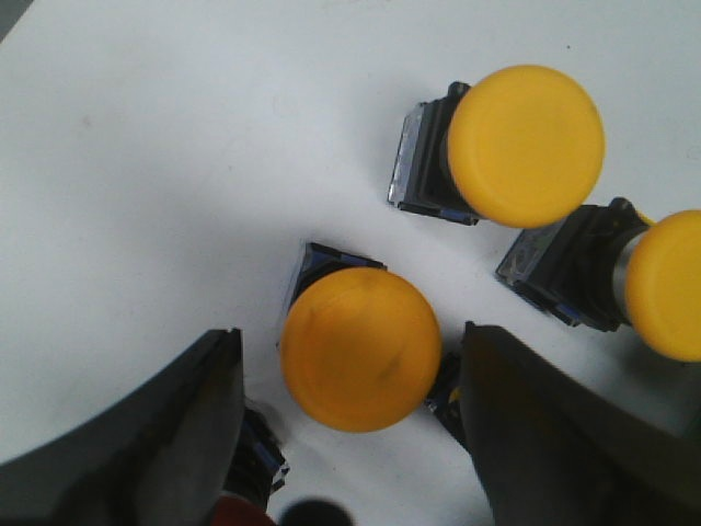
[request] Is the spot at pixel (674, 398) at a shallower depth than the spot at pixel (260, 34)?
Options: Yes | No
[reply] No
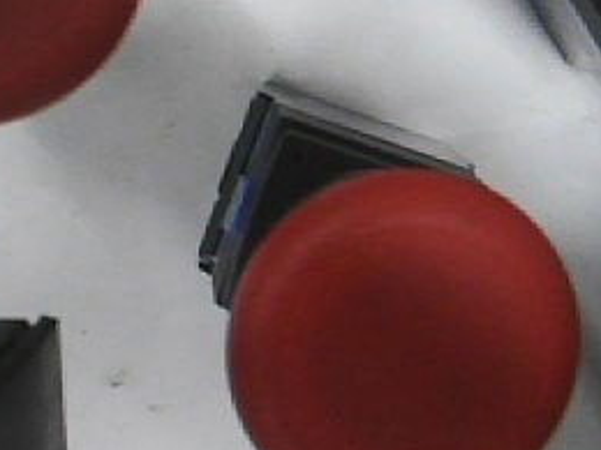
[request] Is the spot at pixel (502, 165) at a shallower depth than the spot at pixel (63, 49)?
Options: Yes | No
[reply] No
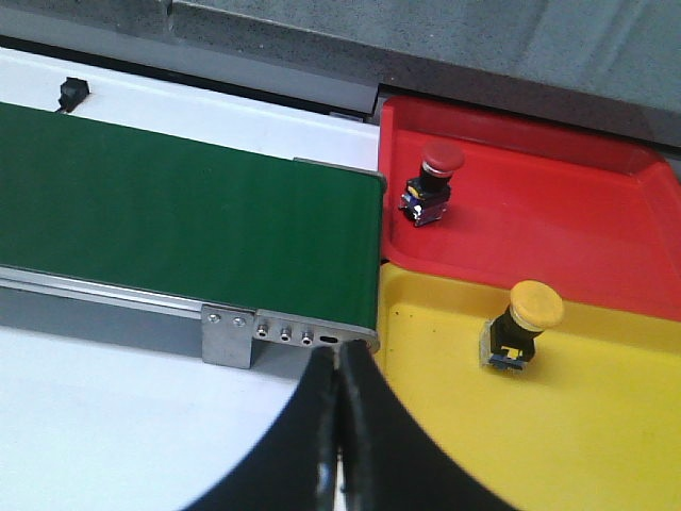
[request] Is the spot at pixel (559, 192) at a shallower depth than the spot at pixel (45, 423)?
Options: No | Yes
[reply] No
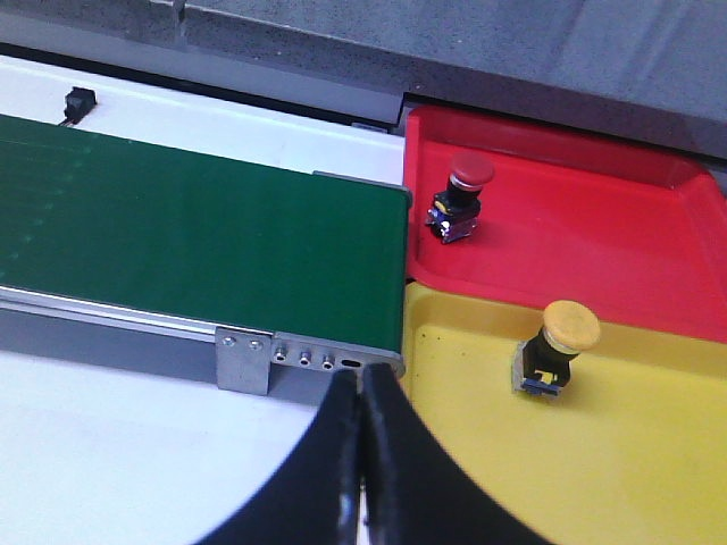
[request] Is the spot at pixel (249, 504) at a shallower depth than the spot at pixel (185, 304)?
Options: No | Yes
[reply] Yes
